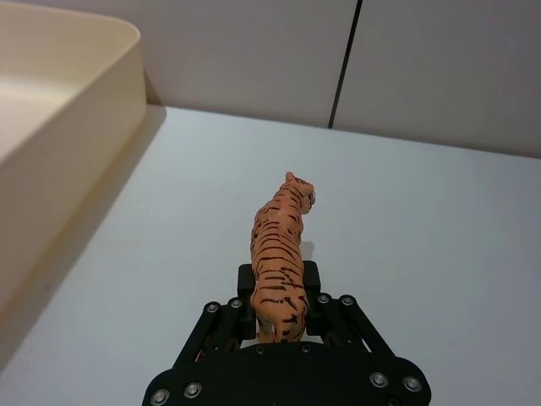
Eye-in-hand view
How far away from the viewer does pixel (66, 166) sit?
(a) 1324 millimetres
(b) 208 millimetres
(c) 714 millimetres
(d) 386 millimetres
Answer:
b
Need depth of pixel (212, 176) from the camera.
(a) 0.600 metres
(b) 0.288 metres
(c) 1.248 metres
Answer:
b
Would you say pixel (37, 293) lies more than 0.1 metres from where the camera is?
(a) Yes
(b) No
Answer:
a
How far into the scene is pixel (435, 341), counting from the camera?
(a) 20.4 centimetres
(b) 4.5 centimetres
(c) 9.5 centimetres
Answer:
a
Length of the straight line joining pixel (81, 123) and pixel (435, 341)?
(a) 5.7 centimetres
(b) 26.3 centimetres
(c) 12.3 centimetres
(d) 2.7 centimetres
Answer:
b
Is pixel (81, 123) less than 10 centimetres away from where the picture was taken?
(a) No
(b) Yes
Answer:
a
